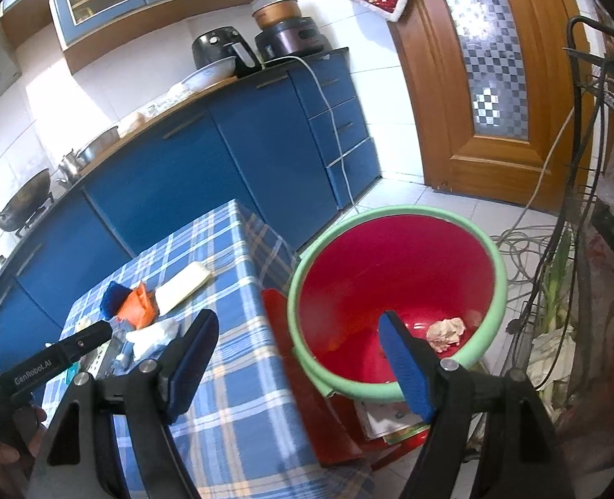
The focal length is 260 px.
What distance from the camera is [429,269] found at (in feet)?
1.19

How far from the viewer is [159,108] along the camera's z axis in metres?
0.65

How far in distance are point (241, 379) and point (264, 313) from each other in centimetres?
7.6

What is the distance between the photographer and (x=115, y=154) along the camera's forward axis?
1.793 ft

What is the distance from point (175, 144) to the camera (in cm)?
66.7

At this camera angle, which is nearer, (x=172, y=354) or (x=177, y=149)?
(x=172, y=354)

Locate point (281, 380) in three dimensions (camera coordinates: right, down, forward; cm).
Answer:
(-2.1, 10.9, 19.2)

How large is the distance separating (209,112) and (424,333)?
2.786 ft

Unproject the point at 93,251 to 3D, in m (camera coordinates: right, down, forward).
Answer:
(-0.638, 0.009, 0.575)

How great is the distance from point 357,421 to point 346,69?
1.36 metres

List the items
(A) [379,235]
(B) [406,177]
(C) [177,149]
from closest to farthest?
(A) [379,235] → (C) [177,149] → (B) [406,177]

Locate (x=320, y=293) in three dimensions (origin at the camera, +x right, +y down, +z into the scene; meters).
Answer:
(0.019, 0.060, 0.351)

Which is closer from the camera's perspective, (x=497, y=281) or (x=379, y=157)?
(x=497, y=281)

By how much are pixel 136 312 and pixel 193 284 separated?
4.02 inches

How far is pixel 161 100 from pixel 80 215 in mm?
769

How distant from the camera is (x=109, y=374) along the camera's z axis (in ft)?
0.81

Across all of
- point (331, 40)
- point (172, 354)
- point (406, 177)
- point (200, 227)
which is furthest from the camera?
point (406, 177)

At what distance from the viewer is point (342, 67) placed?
1013 millimetres

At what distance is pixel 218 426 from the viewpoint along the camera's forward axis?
0.17m

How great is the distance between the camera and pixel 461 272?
1.017ft

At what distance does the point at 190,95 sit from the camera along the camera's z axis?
70.7 centimetres

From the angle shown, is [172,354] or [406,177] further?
[406,177]

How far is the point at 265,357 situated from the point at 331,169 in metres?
1.06
